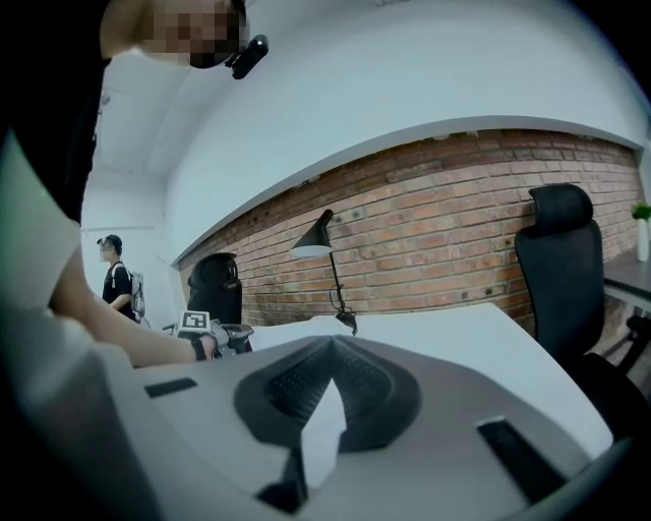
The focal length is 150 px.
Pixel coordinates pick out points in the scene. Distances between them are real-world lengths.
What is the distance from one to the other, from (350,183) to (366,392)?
734 mm

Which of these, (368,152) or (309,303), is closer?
(368,152)

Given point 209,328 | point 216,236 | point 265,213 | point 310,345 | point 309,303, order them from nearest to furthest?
point 310,345 → point 209,328 → point 309,303 → point 265,213 → point 216,236

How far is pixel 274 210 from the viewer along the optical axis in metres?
0.876

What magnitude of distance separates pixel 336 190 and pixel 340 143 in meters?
0.217

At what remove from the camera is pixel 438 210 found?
0.520m

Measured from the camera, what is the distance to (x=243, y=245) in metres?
1.045

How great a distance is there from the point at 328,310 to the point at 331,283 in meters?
0.153

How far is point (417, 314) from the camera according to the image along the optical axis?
0.565 meters

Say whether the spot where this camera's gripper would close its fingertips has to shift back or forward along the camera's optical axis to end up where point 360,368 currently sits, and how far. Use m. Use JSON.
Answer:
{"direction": "back", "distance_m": 0.031}

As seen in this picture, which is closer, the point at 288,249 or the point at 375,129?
the point at 375,129

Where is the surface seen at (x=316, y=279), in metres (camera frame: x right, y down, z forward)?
(-0.068, 0.100, 0.794)

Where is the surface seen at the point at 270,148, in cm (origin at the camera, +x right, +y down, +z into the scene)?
(-31.1, -58.4, 66.6)

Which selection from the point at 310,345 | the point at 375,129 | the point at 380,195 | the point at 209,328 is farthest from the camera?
the point at 380,195

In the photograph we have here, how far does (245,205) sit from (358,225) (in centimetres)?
66.0

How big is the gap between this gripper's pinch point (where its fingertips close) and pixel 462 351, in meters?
0.448

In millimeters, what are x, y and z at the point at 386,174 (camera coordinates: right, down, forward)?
(241, -369, 590)

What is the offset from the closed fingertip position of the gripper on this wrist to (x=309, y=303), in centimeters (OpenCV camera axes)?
(-10.5, 18.9, 72.4)

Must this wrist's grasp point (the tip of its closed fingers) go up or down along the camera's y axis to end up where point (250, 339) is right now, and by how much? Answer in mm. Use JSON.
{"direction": "down", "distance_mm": 155}

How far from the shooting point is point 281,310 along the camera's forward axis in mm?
938

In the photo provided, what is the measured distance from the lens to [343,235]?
70.6 cm

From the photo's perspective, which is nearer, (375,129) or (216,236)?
(375,129)

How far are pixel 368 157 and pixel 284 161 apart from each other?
39.1 centimetres

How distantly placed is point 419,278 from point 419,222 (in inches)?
9.00

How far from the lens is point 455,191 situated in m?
0.481

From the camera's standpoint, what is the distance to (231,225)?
43.20 inches

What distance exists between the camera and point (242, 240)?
1045 millimetres
